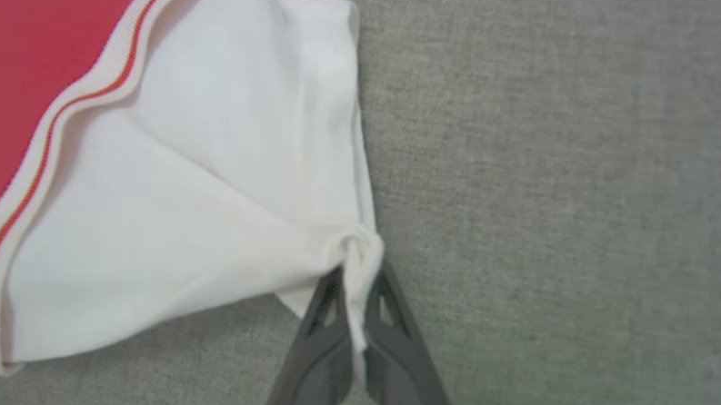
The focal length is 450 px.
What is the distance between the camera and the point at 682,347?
113 mm

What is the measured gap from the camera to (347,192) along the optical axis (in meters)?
0.122

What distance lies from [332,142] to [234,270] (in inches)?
1.74

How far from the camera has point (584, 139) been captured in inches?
5.11

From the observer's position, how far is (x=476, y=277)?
4.68 inches

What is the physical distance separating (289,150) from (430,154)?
0.040 meters

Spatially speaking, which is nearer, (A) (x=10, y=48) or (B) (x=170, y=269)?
(B) (x=170, y=269)

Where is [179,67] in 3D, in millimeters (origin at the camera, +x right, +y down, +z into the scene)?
(-55, -41, 137)

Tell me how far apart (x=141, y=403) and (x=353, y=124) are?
0.335 feet

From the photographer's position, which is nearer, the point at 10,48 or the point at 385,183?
the point at 385,183

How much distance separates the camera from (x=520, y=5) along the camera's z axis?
14.6cm

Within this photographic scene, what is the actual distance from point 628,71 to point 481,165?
54mm

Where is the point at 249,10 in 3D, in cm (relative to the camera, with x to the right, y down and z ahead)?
(-3.3, -5.7, 13.8)

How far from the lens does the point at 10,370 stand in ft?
0.401

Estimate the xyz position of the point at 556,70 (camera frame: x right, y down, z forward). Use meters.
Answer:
(0.058, -0.039, 0.137)

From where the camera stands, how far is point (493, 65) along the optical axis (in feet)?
0.456

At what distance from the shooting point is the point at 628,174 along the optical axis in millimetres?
126

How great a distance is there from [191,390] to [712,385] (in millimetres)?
141

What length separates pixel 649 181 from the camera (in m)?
0.125

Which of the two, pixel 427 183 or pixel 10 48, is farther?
pixel 10 48

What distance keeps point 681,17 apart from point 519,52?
0.052 metres
